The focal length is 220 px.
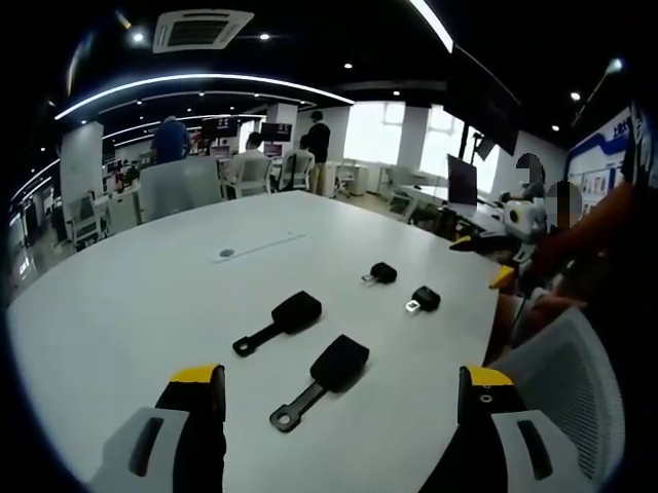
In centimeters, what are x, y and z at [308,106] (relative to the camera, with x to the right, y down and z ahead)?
(-94.6, -487.9, 543.7)

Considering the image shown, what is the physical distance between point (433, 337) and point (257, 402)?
294 millimetres

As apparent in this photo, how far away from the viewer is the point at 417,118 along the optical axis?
391.5 cm

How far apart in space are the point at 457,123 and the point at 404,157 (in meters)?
1.52

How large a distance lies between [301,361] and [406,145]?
5.19 meters

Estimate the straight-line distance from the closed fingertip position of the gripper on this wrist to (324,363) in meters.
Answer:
0.15

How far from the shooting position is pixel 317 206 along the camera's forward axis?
3.175 ft

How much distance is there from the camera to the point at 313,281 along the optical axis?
45.1 cm

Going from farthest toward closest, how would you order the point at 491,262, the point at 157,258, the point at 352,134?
the point at 352,134 → the point at 491,262 → the point at 157,258

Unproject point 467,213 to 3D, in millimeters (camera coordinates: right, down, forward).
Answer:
(577, -226, 844)

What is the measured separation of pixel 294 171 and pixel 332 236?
98.64 inches

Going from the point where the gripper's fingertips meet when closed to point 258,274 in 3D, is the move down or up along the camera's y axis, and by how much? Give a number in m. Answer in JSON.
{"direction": "up", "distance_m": 0.033}

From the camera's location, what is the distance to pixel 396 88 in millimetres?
3654

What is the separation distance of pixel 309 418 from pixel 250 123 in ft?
24.63

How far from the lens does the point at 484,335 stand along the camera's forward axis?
0.34 metres

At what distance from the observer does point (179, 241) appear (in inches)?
21.38

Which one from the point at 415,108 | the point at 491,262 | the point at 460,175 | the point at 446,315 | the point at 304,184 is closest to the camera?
the point at 446,315

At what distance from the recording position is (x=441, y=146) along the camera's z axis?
3.85 meters

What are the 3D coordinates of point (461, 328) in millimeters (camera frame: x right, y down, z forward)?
(235, 126, 361)

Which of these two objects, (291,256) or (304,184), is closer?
(291,256)

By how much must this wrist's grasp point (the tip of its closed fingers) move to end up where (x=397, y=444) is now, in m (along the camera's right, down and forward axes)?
(0.063, 0.149, 0.064)

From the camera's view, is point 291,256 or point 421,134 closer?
point 291,256

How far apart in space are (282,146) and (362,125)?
2.42 m

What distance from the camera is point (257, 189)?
7.855ft

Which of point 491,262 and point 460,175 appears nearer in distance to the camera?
point 491,262

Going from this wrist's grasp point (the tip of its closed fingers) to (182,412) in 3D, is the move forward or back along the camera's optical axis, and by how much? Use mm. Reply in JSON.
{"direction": "back", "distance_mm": 63}

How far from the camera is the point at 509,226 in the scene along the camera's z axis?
30.3cm
